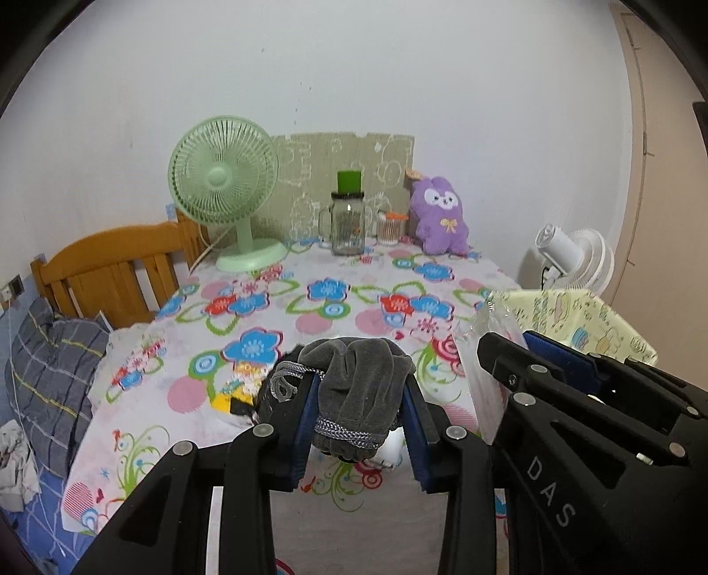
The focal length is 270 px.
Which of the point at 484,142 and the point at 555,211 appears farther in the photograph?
the point at 555,211

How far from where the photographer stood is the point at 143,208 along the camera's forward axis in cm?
55.5

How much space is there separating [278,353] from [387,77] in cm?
67.2

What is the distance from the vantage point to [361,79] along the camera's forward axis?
1.601ft

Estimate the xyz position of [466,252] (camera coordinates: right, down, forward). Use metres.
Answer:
(0.261, -0.136, 0.609)

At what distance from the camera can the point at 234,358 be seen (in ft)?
1.037

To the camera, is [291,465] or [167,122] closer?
[291,465]

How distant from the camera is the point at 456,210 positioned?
1.952ft

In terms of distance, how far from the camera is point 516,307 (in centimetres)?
26.3

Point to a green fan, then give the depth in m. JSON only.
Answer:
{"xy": [224, 177], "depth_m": 0.384}

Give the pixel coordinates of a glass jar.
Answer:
(348, 228)

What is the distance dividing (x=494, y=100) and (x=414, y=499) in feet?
2.913

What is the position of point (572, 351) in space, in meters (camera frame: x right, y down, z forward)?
(0.101, 0.020, 0.098)

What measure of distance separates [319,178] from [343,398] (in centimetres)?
63.3

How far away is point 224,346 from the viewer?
1.099ft

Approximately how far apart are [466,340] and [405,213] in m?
0.616

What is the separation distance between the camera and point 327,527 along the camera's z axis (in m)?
0.157

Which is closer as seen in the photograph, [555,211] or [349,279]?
[349,279]

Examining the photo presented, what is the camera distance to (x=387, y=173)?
0.634 metres
